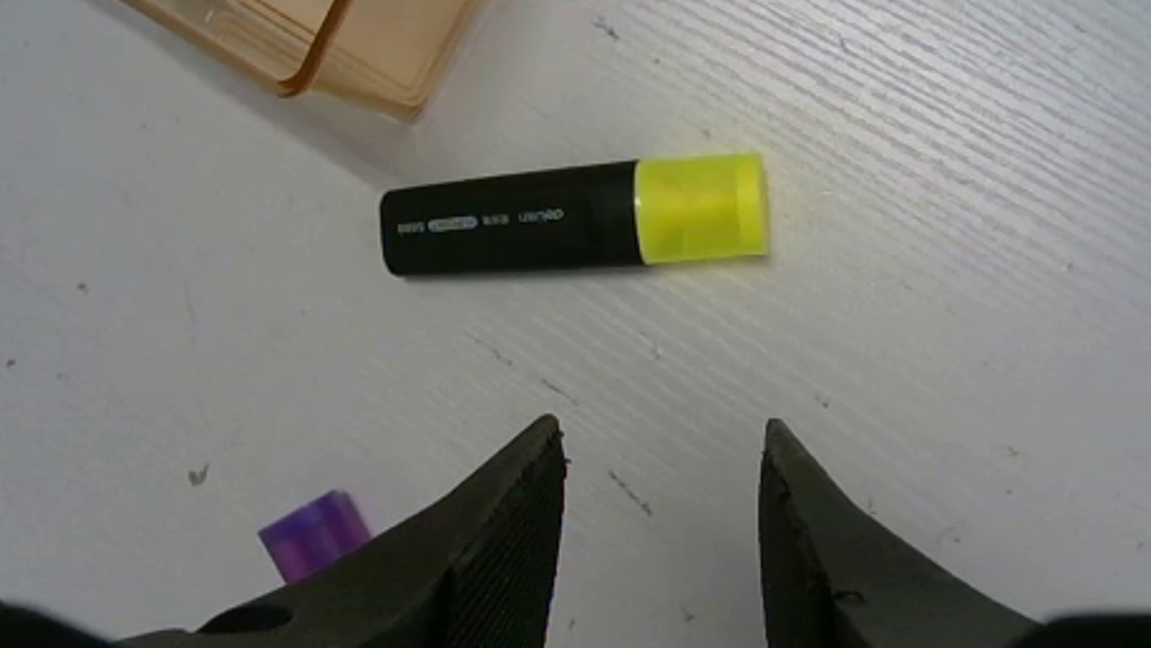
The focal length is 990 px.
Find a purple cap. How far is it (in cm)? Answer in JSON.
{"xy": [323, 530], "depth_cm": 27.6}
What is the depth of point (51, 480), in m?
0.30
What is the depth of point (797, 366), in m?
0.26
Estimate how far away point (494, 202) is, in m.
0.26
